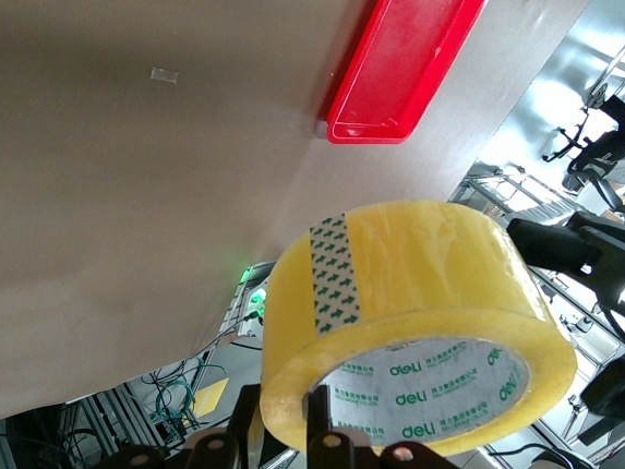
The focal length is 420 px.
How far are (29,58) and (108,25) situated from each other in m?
0.08

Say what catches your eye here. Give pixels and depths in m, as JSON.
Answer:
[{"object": "tape", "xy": [417, 278], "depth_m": 0.119}]

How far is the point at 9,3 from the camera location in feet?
1.16

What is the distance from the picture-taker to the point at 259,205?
0.76m

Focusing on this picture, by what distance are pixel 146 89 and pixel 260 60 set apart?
0.15 metres

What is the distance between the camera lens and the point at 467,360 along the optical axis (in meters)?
0.18

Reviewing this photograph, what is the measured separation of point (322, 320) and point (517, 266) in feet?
0.22

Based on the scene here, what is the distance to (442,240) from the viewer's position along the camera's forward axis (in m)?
0.13

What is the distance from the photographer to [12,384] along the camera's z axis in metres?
0.64

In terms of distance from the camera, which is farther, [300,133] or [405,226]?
[300,133]

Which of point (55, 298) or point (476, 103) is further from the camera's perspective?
point (476, 103)

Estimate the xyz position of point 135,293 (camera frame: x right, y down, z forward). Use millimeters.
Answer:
(-293, 99, 694)

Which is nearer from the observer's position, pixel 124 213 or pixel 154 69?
pixel 154 69

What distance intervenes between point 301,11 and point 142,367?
71.9 centimetres

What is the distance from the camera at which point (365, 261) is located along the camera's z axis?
0.421 ft

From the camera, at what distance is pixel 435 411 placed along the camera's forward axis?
180 millimetres

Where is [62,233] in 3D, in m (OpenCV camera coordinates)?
(-0.315, -0.001, 0.529)

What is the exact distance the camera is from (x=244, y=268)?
86.6 centimetres
